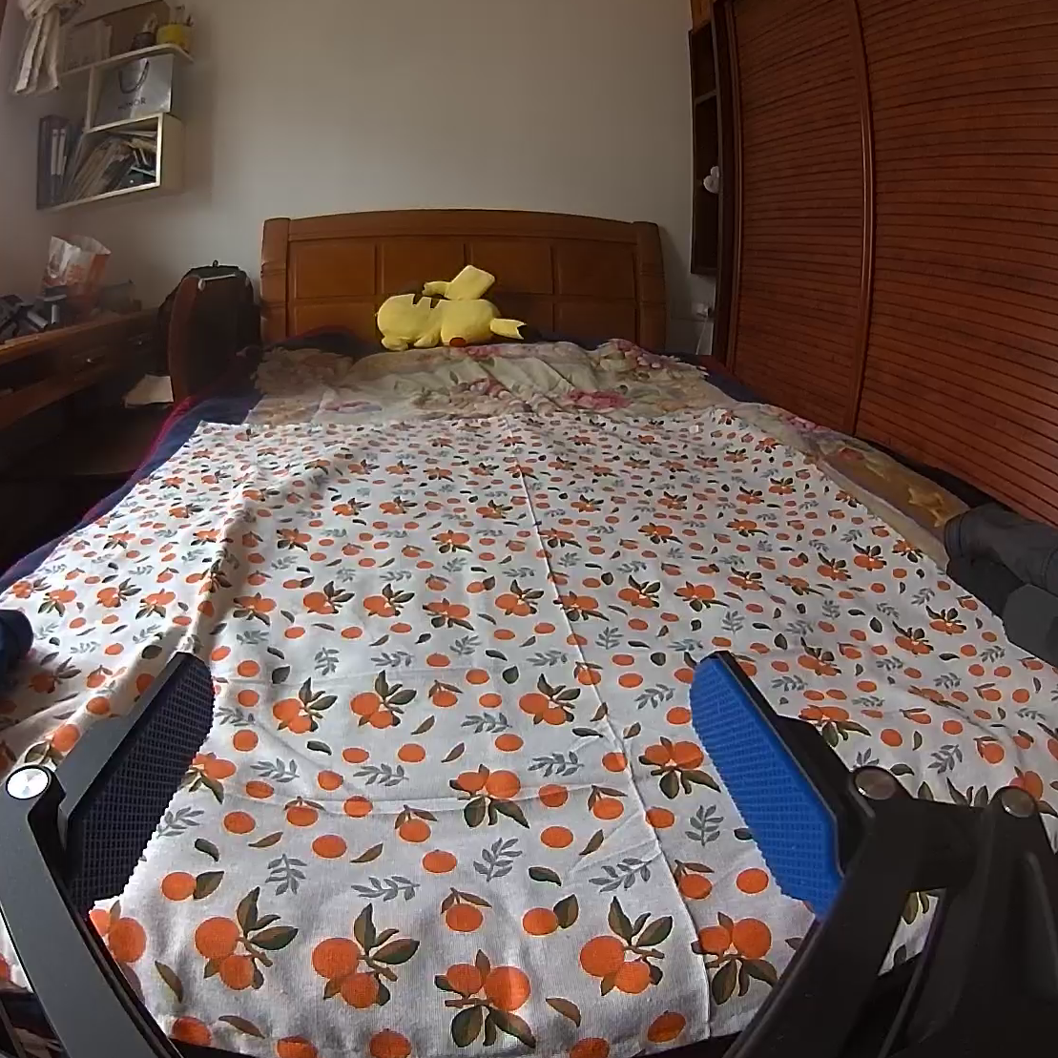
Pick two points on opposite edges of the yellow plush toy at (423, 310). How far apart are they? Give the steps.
Physical size ≈ 37.6 cm
Endpoints: (377, 317), (491, 302)
Size in pixels = √((491 - 377)² + (317 - 302)²) = 115 px
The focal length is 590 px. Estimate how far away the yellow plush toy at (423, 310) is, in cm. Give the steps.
Depth = focal length × physical size / size in pixels = 590 × 37.6 / 115 = 192.9 cm
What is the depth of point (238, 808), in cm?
33.6
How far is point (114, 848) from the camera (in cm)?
6.7
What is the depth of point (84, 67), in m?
1.446
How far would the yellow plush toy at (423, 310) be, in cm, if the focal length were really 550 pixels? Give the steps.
Depth = focal length × physical size / size in pixels = 550 × 37.6 / 115 = 179.8 cm
